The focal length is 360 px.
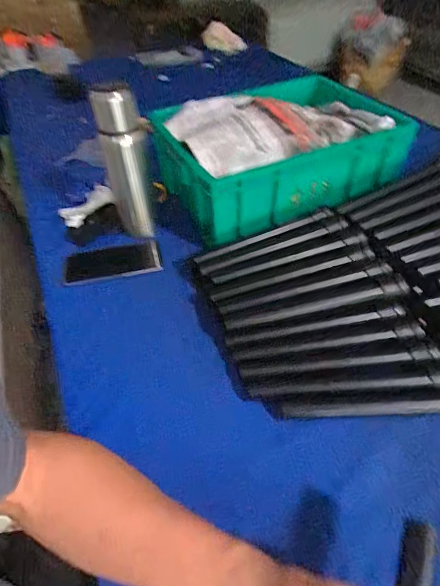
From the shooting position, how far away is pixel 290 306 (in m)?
0.486

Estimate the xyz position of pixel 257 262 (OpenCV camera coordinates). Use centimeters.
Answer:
(5.5, -4.5, 53.1)

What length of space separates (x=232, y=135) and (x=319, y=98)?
1.336 feet

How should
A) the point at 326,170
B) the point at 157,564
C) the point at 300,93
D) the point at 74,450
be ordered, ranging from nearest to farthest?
the point at 157,564 < the point at 74,450 < the point at 326,170 < the point at 300,93

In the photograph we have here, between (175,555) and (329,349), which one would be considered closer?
(175,555)

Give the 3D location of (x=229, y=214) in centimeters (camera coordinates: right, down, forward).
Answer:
(1.6, -13.0, 59.2)

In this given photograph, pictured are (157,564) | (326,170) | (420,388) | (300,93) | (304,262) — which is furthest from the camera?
(300,93)

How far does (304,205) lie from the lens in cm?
62.6

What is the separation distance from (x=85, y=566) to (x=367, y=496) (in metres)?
0.267

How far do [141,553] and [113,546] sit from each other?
2.5 cm

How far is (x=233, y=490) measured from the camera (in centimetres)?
37.9

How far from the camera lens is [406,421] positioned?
1.305 feet

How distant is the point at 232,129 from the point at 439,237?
0.356 m

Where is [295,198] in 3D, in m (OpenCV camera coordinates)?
(0.125, -0.158, 0.597)

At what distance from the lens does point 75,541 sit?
29.8 cm

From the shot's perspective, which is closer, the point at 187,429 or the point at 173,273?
the point at 187,429

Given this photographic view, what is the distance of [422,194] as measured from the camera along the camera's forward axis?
58.3 centimetres

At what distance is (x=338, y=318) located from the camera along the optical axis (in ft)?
1.583

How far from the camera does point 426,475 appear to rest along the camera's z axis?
0.364 metres

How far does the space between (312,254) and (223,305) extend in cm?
15.9

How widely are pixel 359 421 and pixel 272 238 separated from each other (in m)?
0.295

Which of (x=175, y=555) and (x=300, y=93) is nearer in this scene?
(x=175, y=555)

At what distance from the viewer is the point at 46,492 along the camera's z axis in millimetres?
306
